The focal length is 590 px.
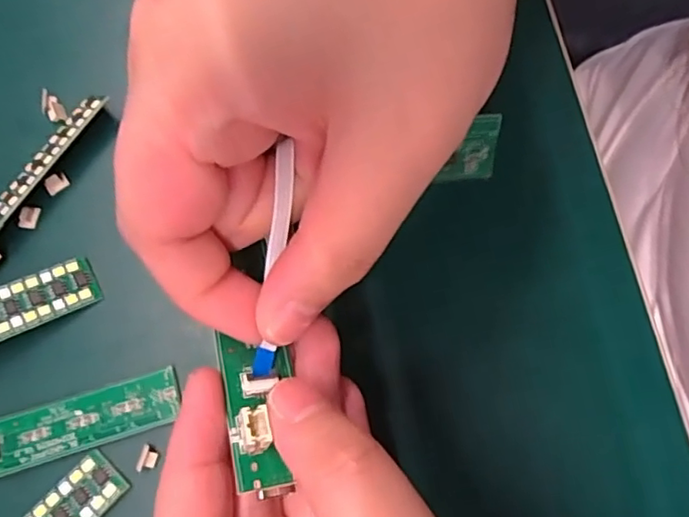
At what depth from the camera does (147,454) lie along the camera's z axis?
18.4 cm

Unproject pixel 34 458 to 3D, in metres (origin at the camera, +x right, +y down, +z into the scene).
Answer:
(-0.097, 0.062, 0.183)

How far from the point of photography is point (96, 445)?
0.18m

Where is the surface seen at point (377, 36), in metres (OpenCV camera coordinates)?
(0.006, -0.039, 0.105)

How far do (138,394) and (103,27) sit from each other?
14.9 cm

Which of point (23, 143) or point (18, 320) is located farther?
point (23, 143)

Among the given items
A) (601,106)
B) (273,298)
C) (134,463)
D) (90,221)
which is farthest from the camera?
(601,106)

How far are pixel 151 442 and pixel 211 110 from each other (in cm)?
12.7

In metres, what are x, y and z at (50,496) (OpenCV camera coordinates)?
(-0.090, 0.073, 0.180)

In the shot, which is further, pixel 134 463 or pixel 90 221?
pixel 90 221

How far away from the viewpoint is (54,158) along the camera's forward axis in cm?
20.9

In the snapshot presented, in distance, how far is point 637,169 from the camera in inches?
12.12

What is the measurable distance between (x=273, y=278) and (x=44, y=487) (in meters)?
0.11

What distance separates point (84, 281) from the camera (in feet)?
0.66

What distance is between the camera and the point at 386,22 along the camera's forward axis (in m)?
0.10

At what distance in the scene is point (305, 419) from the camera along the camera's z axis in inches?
4.93

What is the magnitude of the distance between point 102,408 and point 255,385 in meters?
0.08

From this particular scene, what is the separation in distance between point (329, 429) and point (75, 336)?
0.383 feet

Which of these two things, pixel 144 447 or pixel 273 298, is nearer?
pixel 273 298

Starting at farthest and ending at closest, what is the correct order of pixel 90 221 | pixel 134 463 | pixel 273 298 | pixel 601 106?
pixel 601 106 → pixel 90 221 → pixel 134 463 → pixel 273 298

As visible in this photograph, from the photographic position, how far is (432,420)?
19.2 centimetres

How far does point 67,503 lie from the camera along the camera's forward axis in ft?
0.58

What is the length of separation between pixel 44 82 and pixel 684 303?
27.6 cm
